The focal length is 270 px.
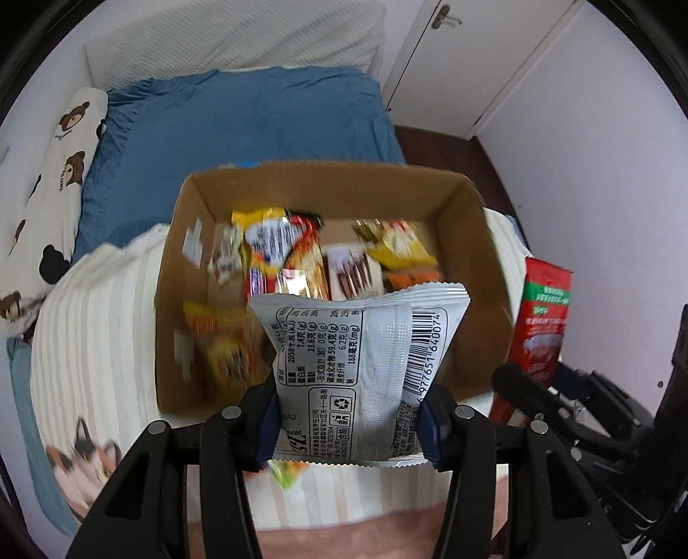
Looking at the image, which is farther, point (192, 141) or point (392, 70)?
point (392, 70)

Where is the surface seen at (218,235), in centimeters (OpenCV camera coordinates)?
(-16.2, -6.2, 29.8)

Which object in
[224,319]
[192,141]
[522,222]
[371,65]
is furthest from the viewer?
[522,222]

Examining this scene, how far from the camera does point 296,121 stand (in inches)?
33.77

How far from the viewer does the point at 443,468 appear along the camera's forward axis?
0.06 metres

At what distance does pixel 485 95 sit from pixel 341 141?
1.39 m

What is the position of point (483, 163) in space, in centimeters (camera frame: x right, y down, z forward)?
(109.5, -98.2, 175.3)

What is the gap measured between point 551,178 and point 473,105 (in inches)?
31.10

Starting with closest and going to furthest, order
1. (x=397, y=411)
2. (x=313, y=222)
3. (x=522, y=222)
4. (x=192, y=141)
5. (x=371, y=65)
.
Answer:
(x=397, y=411) < (x=313, y=222) < (x=192, y=141) < (x=371, y=65) < (x=522, y=222)

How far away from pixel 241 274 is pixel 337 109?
3.184 ft

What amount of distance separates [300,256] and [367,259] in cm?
8.1

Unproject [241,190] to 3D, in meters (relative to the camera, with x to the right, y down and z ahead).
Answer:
(-0.119, -0.107, 0.267)

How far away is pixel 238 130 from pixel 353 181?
792 millimetres

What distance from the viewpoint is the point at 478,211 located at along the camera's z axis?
28.8cm

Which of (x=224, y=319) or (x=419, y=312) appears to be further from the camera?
(x=224, y=319)

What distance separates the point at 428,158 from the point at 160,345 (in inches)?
72.05

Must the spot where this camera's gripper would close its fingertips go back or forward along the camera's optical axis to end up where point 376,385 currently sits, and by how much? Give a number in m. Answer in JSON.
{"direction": "back", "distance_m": 0.045}

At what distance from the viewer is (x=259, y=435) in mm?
67

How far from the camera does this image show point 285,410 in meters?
0.09

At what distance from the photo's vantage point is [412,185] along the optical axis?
0.956 ft

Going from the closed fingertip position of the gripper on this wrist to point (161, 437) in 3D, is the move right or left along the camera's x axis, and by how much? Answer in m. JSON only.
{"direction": "left", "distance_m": 0.056}

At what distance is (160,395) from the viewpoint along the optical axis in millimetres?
150

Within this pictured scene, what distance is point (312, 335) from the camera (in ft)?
0.28

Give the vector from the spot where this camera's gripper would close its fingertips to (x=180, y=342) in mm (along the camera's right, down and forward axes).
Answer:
(-148, 17, 66)

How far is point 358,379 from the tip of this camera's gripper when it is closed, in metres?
0.04

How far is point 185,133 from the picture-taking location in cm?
72.4

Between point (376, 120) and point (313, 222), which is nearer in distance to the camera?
point (313, 222)
